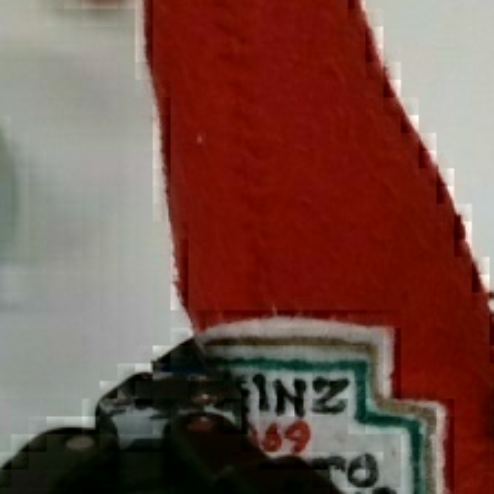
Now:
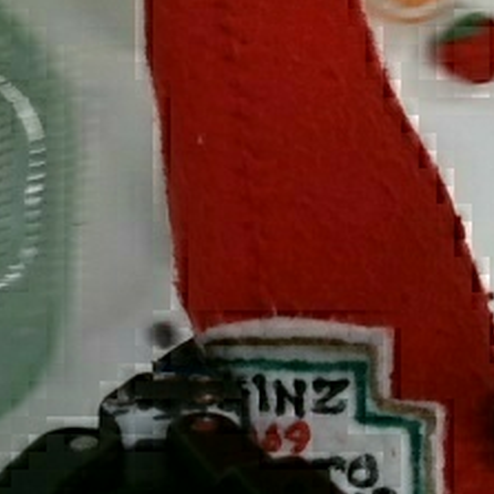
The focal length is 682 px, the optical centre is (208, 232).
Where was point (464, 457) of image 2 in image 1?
moved
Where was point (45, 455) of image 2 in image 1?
on the gripper
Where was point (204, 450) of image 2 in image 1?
on the gripper
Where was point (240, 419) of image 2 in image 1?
on the gripper
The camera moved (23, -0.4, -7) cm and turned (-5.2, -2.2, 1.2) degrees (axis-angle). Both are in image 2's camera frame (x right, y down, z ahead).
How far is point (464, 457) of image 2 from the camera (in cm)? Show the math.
Same point in image 1: it moved, so can't triangulate
Depth by eye ~ 13.4 cm
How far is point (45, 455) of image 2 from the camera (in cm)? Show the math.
Same point in image 1: it moves with the camera, so can't triangulate
Depth by eye ~ 9.8 cm
